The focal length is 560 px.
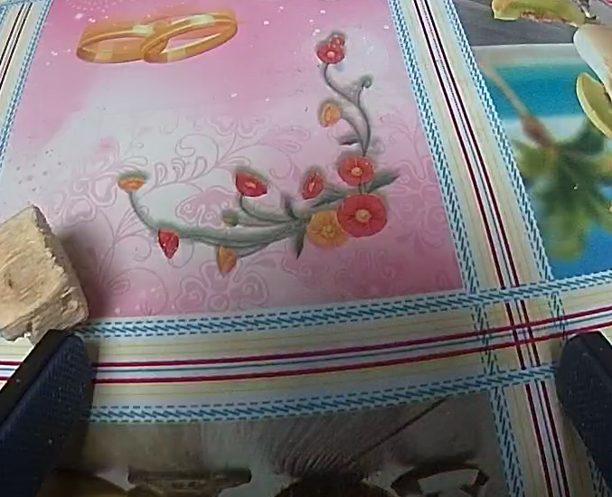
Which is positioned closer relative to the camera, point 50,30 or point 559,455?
point 559,455

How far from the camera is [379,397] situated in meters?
0.111

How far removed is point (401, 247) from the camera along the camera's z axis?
0.128 metres

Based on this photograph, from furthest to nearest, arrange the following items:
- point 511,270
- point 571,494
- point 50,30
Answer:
point 50,30, point 511,270, point 571,494

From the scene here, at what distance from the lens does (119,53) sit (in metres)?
0.162

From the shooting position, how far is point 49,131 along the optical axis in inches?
5.82

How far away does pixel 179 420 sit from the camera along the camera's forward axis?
0.109 meters

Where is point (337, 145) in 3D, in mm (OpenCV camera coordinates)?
(8, -27, 143)

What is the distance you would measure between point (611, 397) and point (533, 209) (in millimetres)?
59

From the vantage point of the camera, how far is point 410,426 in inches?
4.24

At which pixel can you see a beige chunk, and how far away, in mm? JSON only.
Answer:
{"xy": [30, 274], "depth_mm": 101}

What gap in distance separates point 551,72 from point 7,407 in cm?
16.8

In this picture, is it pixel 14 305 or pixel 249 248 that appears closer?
pixel 14 305

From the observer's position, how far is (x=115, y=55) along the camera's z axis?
16.1 centimetres

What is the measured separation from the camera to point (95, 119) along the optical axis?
0.149 metres

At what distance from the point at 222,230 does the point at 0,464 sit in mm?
75

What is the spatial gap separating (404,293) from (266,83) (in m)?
0.073

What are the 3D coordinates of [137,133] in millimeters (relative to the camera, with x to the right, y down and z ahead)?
(-47, -31, 146)
